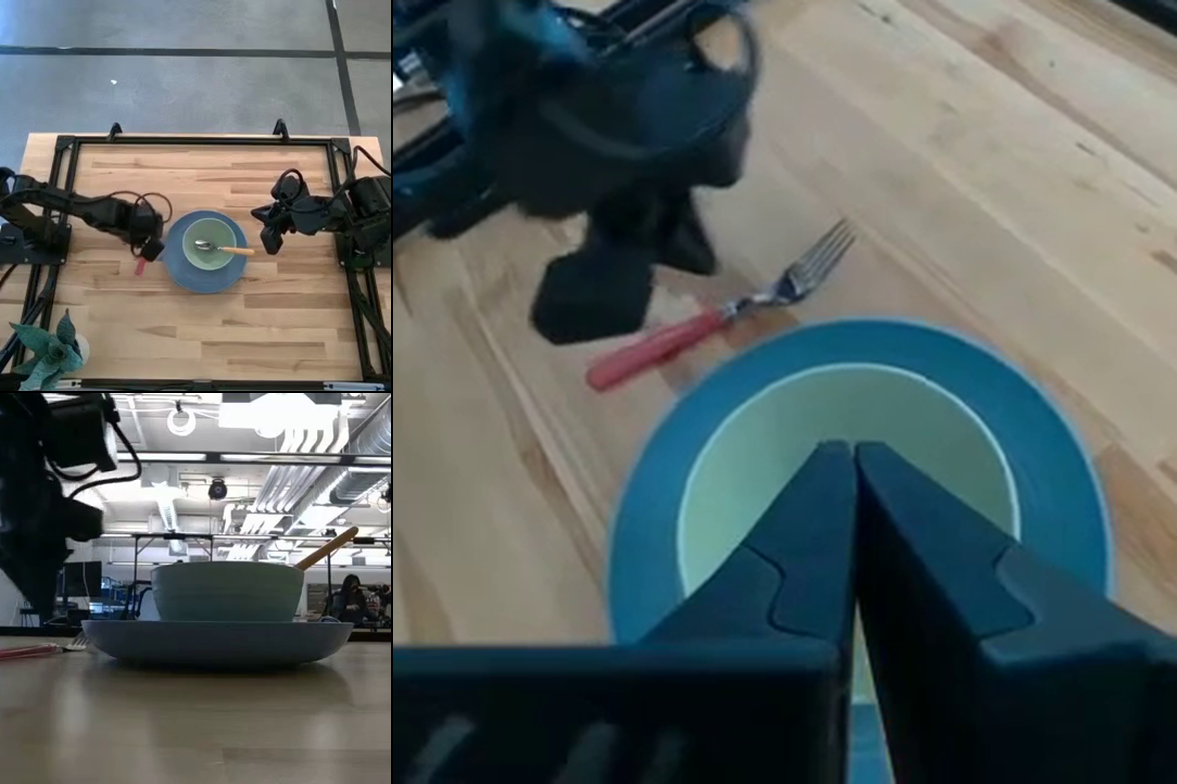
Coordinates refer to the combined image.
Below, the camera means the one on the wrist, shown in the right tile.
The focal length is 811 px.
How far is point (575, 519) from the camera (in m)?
0.48
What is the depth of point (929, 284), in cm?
49.8
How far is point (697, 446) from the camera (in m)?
0.45
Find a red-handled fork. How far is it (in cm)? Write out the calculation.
Location: (714, 324)
Endpoints: (597, 390), (852, 243)
Apparent span = √((852 - 597)² + (390 - 243)²) = 294 px
True span ≈ 19.0 cm
Depth = focal length × true span / apparent span = 811 × 19.0 / 294 = 52.4 cm
